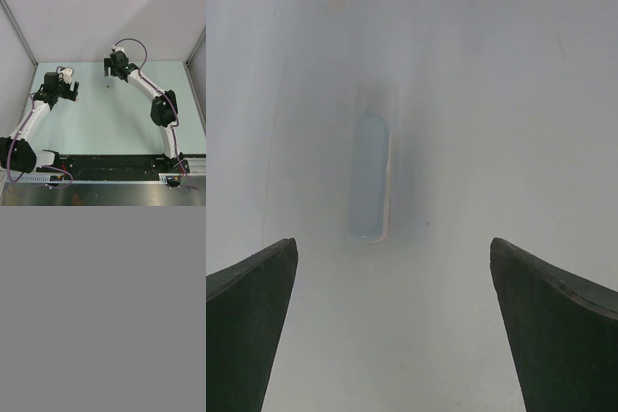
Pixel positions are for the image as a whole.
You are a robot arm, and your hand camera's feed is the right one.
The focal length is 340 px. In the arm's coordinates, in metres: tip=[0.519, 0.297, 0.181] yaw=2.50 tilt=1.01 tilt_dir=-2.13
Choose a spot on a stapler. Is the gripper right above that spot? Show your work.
Stapler: at (370, 180)
Going straight down, the gripper lands at: (416, 246)
Gap right in the picture ≈ -0.042 m
Gap up in the picture ≈ 0.061 m
Picture right, in the arm's axes = (cos(yaw), sin(yaw)) = (cos(2.50), sin(2.50)) = (-0.801, 0.598)
Picture up, in the arm's axes = (-sin(yaw), cos(yaw)) = (-0.598, -0.801)
Move = gap right × picture right + gap up × picture up = -0.042 × (-0.801, 0.598) + 0.061 × (-0.598, -0.801) = (-0.003, -0.074) m
Target = tip + move = (0.519, 0.297) + (-0.003, -0.074) = (0.516, 0.223) m
Distance to move = √((-0.003)² + (-0.074)²) = 0.074 m
Lined up (within 0.02 m)? 0.074 ≥ 0.02, so no
